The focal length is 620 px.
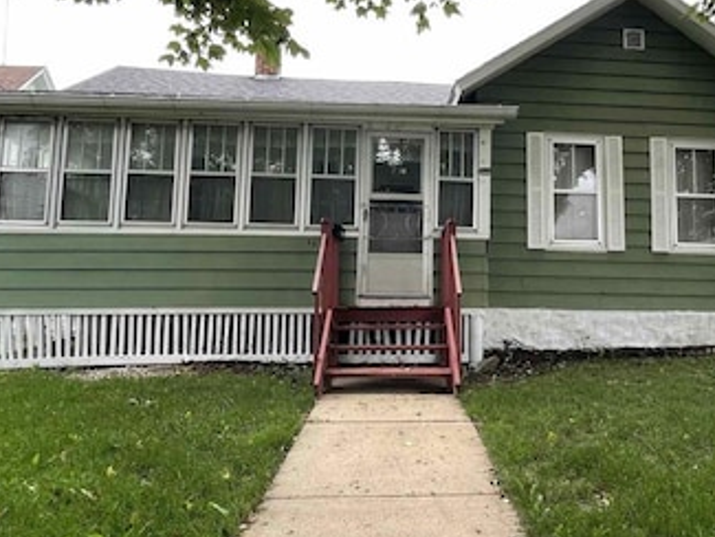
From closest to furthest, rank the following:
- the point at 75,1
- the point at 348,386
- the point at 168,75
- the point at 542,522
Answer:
the point at 542,522 < the point at 75,1 < the point at 348,386 < the point at 168,75

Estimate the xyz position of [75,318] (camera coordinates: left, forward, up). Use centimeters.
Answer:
(324, 774, -58)

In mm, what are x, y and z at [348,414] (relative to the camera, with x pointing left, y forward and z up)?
(37, 5253, -1231)

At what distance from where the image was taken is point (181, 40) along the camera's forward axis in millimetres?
5003

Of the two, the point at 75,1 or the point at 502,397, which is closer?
the point at 75,1

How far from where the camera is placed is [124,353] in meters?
7.62

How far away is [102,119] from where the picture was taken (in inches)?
306

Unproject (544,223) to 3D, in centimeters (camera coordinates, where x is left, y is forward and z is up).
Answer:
(-243, 770, 58)

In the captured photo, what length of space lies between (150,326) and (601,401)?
5214 millimetres

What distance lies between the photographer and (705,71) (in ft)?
25.2

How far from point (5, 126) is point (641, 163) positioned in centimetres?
776

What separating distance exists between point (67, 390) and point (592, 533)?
484 cm

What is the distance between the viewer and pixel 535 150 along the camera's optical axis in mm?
7739

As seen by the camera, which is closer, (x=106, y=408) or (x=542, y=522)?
(x=542, y=522)

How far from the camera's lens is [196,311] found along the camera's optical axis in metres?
7.62

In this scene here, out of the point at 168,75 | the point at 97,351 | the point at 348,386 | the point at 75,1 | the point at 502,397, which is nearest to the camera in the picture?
the point at 75,1

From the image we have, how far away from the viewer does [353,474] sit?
3.81 meters

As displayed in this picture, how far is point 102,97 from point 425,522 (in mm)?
6325

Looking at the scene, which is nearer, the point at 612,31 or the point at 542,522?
the point at 542,522

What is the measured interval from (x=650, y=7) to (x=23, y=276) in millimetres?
8449

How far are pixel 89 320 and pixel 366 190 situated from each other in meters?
3.61

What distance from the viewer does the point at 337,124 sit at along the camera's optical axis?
7632 millimetres

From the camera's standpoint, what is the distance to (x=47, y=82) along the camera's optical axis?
1665 cm
